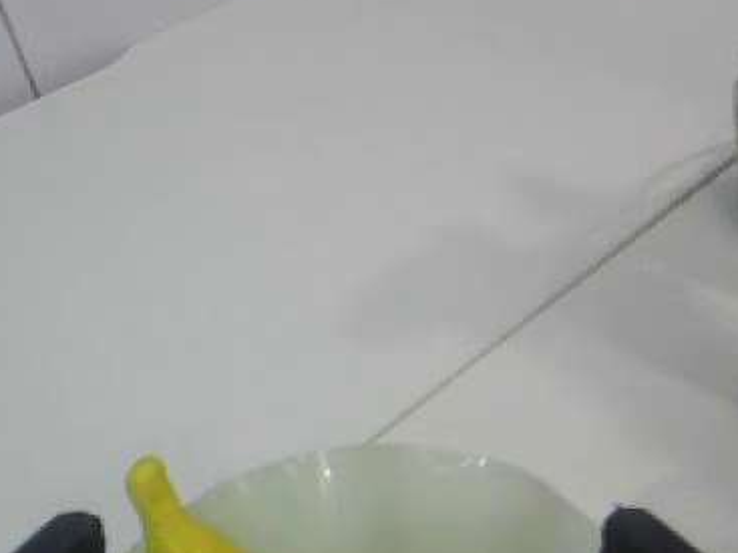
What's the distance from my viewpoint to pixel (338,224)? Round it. 66 centimeters.
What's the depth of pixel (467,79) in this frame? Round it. 81 centimeters.
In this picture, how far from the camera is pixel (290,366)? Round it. 54 centimeters.
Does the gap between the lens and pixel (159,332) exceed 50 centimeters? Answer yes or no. Yes.
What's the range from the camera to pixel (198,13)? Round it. 103 centimeters.
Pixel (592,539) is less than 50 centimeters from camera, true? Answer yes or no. Yes.
